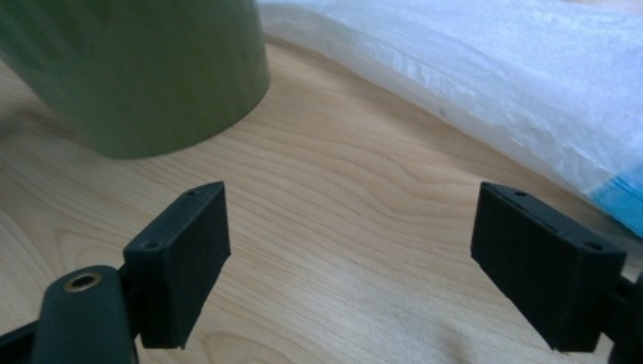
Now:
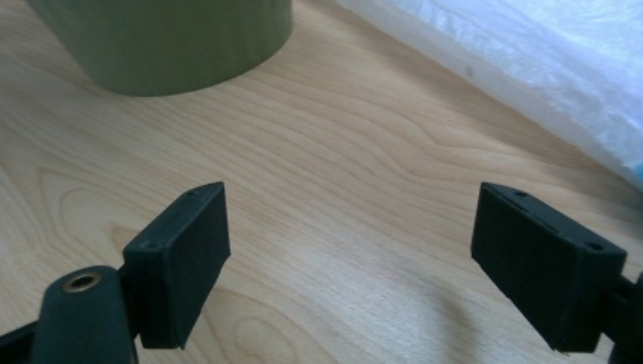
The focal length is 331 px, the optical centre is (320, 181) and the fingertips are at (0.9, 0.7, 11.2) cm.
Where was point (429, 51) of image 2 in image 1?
[405, 94]
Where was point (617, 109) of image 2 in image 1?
[569, 142]
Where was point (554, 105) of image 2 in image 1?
[515, 140]
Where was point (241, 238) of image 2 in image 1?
[241, 283]
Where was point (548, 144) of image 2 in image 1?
[518, 175]
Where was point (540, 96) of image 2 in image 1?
[502, 133]
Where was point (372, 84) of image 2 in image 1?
[355, 128]
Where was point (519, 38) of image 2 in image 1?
[479, 82]
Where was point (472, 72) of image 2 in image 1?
[444, 112]
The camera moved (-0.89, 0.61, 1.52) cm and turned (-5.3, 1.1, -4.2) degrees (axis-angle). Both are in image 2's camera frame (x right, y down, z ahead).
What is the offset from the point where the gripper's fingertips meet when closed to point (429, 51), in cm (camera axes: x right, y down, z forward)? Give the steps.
Match in image 1: (405, 94)
Lens distortion: small
Corrected for the turn = (405, 94) rotated by (5.3, -1.1, 4.2) degrees = (408, 67)
Shift in x = 408 - 429 = -21 px
Pixels from centre = 408 - 320 = 88 px
Depth = (focal length * move right - pixels from centre * move ahead) / shift = (331 * (-0.89) - 88 * 1.52) / (-21) = (-294.59 - 133.76) / (-21) = -428.35 / (-21) = 20.4 cm
Right of the camera = (x - centre x) * depth / focal length = (429 - 320) * 20.4 / 331 = 6.7 cm
Down from the camera = (y - centre y) * depth / focal length = (51 - 181) * 20.4 / 331 = -8.0 cm
Offset = (right, down, depth) - fingertips = (6.7, -8.0, 20.4) - (0.9, 0.7, 11.2) = (5.8, -8.7, 9.2) cm
Between the fingers? no
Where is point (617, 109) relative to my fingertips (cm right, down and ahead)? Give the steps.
Match in image 1: (569, 142)
Lens distortion: small
Corrected for the turn = (569, 142) rotated by (5.3, -1.1, 4.2) degrees = (566, 130)
Shift in x = 566 - 617 = -51 px
Pixels from centre = 566 - 320 = 246 px
Depth = (focal length * move right - pixels from centre * move ahead) / shift = (331 * (-0.89) - 246 * 1.52) / (-51) = (-294.59 - 373.92) / (-51) = -668.51 / (-51) = 13.1 cm
Right of the camera ~ 11.9 cm
Down from the camera ~ -2.9 cm
Offset = (right, down, depth) - fingertips = (11.9, -2.9, 13.1) - (0.9, 0.7, 11.2) = (11.0, -3.6, 1.9) cm
Between the fingers? no
